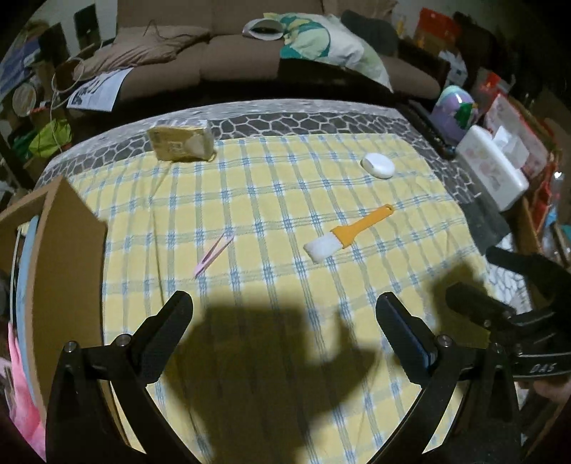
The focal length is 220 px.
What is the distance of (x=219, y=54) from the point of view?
588 millimetres

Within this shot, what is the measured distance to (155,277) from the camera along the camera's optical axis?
17.0 centimetres

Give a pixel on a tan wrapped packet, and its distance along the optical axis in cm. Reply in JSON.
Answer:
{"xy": [182, 140], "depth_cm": 21.6}

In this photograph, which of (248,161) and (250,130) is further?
(250,130)

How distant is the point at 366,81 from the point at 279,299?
931 mm

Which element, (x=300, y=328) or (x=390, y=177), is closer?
(x=300, y=328)

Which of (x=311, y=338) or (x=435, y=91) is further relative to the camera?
(x=435, y=91)

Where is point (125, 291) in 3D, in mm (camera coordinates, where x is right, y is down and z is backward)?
(-144, 56, -158)

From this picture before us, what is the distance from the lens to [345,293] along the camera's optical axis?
0.18 meters

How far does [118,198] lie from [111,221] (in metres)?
0.03

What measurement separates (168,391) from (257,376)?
0.245ft

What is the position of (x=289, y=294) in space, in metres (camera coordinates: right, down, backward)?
(0.005, 0.054, -0.179)

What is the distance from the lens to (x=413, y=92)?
81.7cm

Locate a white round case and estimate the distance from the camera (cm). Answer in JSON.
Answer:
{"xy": [377, 165], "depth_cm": 25.9}

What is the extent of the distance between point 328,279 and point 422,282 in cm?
10.5

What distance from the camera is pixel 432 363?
0.05 m

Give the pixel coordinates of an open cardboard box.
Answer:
[54, 250]

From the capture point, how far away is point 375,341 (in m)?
0.16

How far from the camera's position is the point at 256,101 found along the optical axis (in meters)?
0.35

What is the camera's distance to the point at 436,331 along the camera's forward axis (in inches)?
6.51

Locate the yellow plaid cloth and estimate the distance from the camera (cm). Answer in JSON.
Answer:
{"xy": [271, 200], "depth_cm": 22.9}

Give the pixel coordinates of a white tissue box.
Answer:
[493,168]
